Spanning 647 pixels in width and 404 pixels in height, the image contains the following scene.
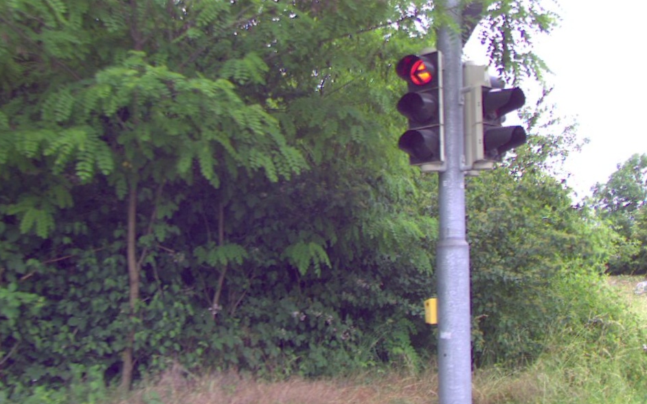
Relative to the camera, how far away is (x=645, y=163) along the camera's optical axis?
197 ft

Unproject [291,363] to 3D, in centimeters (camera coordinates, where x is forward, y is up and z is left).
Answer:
(701, -161, 33)

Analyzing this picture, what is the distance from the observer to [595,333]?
8.21m

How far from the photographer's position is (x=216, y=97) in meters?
4.78

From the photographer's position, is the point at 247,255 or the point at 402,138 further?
the point at 247,255

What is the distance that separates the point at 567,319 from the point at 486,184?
8.57 ft

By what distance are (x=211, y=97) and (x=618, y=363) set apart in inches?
209

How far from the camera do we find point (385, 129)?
22.2ft

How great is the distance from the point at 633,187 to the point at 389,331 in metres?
55.4

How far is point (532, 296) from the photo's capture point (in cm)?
783

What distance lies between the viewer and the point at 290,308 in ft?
22.4

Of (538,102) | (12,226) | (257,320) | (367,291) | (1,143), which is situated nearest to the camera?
(1,143)

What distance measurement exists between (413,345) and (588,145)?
534cm

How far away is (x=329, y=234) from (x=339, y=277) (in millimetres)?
646

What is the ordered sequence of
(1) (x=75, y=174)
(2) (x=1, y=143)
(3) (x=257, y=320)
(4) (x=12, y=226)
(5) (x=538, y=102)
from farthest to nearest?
1. (5) (x=538, y=102)
2. (3) (x=257, y=320)
3. (1) (x=75, y=174)
4. (4) (x=12, y=226)
5. (2) (x=1, y=143)

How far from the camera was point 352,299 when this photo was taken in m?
7.66

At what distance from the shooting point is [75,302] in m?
5.70

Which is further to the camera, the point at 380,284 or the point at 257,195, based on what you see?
the point at 380,284

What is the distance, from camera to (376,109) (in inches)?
259

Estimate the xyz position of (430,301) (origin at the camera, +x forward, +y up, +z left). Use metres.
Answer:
(5.63, -0.77, -0.83)

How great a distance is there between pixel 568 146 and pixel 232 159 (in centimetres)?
700

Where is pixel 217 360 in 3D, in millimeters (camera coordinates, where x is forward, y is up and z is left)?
(6431, -1472, 1021)

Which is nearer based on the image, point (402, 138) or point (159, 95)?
point (159, 95)
